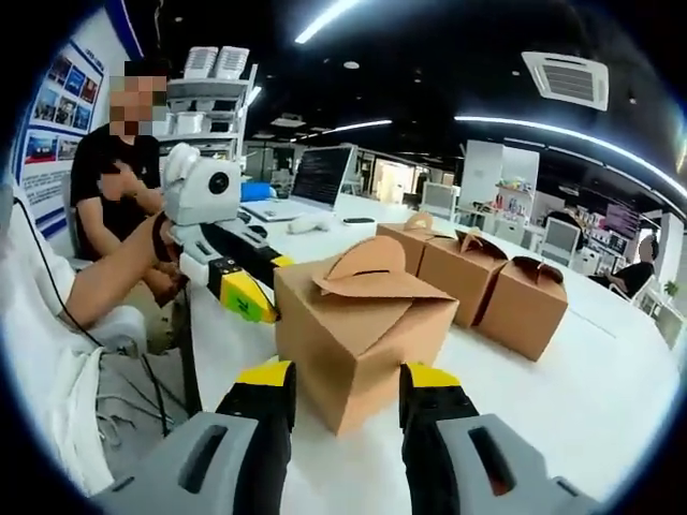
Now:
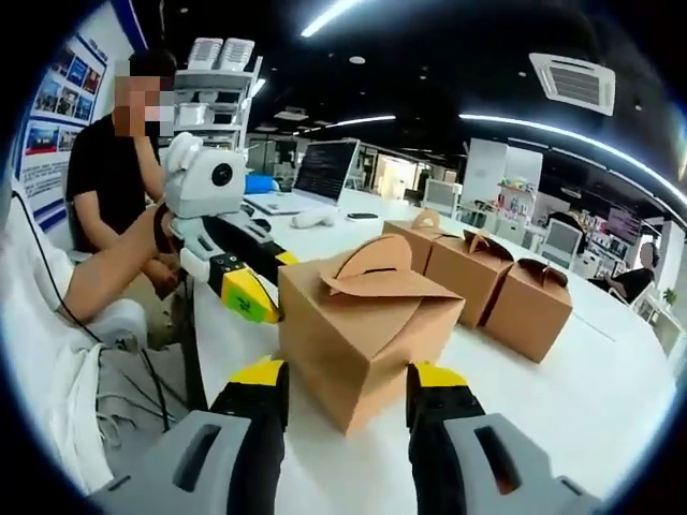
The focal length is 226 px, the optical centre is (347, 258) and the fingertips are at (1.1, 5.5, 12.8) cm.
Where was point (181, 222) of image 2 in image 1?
[180, 229]
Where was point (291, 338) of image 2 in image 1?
[287, 338]
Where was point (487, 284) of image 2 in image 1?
[480, 283]
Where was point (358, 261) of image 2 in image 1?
[348, 262]
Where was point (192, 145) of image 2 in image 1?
[190, 155]
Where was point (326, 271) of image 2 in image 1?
[318, 273]
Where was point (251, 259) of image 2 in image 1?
[248, 263]
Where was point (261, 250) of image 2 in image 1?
[257, 255]
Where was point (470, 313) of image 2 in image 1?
[464, 314]
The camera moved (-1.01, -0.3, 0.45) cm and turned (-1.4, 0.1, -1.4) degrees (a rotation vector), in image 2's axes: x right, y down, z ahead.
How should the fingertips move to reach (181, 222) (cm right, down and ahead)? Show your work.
Same point in image 1: (180, 229)
Lens distortion: too large to triangulate
Estimated depth ≈ 15.9 cm
Right of the camera ≈ -14.6 cm
Down from the camera ≈ -3.2 cm
From the fingertips = (right, down, depth) - fingertips = (-14.6, -3.2, 15.9) - (1.1, 5.5, 12.8) = (-15.7, -8.7, 3.1) cm
Would closing now pinch that exact spot? no
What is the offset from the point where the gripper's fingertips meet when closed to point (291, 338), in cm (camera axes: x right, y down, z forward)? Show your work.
Same point in image 1: (287, 338)
Lens distortion: too large to triangulate
Estimated depth ≈ 14.8 cm
Right of the camera ≈ -3.9 cm
Down from the camera ≈ 5.6 cm
From the fingertips = (right, down, depth) - fingertips = (-3.9, 5.6, 14.8) - (1.1, 5.5, 12.8) = (-5.0, 0.1, 2.0) cm
Would closing now pinch that exact spot? no
